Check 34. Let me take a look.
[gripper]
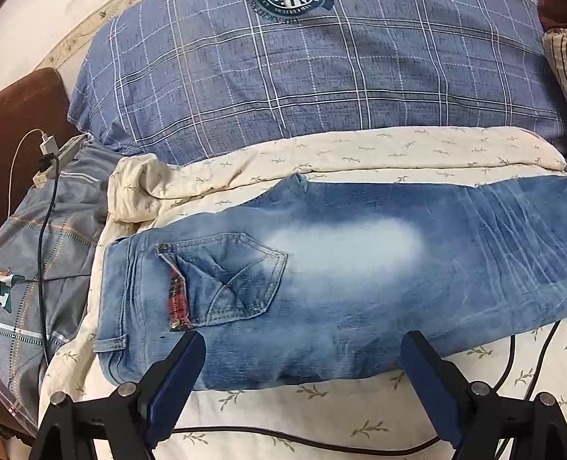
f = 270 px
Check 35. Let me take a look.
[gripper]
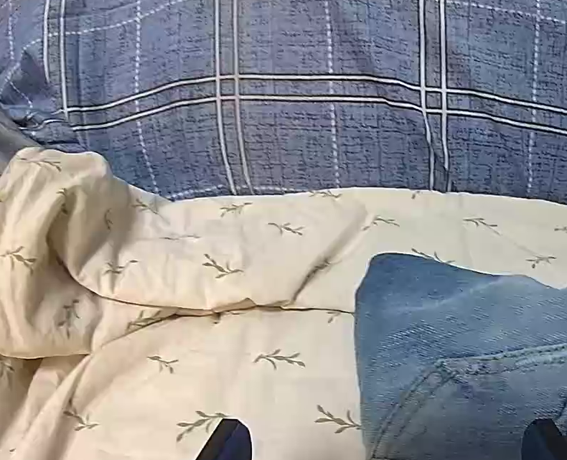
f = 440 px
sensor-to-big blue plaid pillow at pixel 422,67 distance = 28.5 cm
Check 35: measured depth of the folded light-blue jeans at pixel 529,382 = 12.5 cm
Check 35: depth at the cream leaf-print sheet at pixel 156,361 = 22.9 cm
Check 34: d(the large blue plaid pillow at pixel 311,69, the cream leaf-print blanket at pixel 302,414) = 48.6 cm
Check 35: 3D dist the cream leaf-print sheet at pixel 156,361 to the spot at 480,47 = 29.1 cm
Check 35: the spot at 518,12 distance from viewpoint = 25.9 cm
